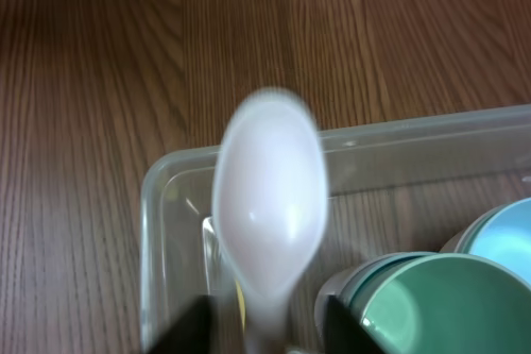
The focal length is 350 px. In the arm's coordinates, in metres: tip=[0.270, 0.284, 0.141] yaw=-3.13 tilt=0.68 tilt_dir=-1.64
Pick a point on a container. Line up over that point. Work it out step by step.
Container: pixel (417, 211)
Spot straight below the gripper: (249, 292)
Error right in the picture ≈ 0.127 m
Error up in the picture ≈ 0.059 m
Picture right, in the arm's axes = (cos(yaw), sin(yaw)) = (cos(-3.13), sin(-3.13)) = (-1.000, -0.012)
Picture up, in the arm's axes = (-sin(yaw), cos(yaw)) = (0.012, -1.000)
Move = error right × picture right + error up × picture up = 0.127 × (-1.000, -0.012) + 0.059 × (0.012, -1.000) = (-0.126, -0.061) m
Goal = tip + move = (0.270, 0.284) + (-0.126, -0.061) = (0.144, 0.223) m
Distance to move = √((-0.126)² + (-0.061)²) = 0.140 m
Lined up to begin with (within 0.02 m)? 0.140 ≥ 0.02, so no
